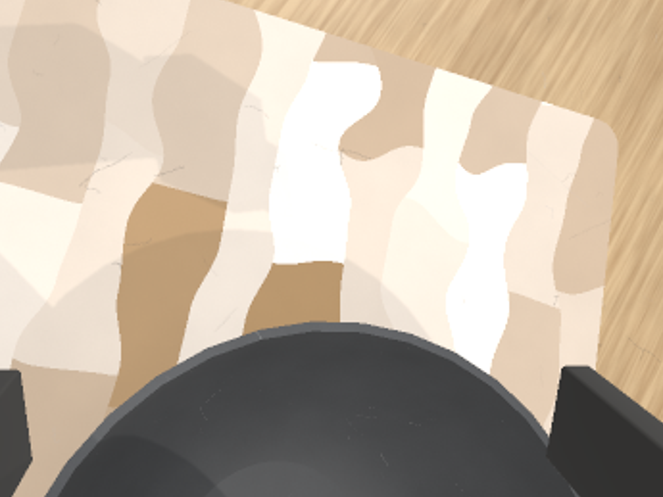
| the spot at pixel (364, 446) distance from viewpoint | 23.5 cm |
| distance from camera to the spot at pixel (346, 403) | 22.4 cm |
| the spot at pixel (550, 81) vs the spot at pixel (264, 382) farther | The spot at pixel (550, 81) |
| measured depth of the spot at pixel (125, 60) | 23.2 cm |
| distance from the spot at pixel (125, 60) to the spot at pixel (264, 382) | 14.6 cm |
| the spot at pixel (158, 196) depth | 23.0 cm |
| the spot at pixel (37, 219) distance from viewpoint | 21.0 cm |
